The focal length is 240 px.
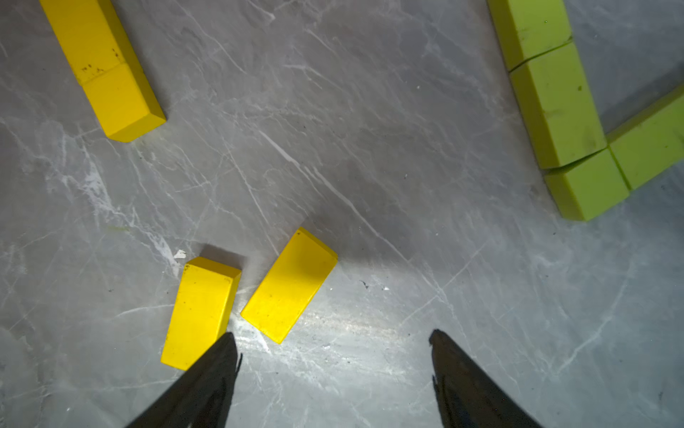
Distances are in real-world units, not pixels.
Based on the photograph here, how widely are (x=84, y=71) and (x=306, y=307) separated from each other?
0.186m

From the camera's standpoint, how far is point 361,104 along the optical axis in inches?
6.05

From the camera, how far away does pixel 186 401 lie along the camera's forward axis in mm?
65

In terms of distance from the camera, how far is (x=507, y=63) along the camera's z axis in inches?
5.85

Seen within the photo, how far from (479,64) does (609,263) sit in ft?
0.491

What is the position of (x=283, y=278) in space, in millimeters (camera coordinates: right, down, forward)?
(-31, 39, 145)

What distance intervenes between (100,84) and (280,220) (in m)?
0.126

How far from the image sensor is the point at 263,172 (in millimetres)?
156

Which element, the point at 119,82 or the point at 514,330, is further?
the point at 514,330

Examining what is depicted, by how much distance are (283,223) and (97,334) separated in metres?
0.143

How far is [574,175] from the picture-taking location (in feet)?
0.461

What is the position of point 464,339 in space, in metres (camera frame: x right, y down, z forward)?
(0.088, 0.082, 0.161)

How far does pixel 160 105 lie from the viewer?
152 millimetres

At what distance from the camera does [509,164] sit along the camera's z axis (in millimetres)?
155

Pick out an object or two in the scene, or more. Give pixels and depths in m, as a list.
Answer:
- grey marbled tabletop (408, 186): 0.156 m

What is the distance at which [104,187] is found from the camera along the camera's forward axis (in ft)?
0.511

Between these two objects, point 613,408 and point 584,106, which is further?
point 613,408
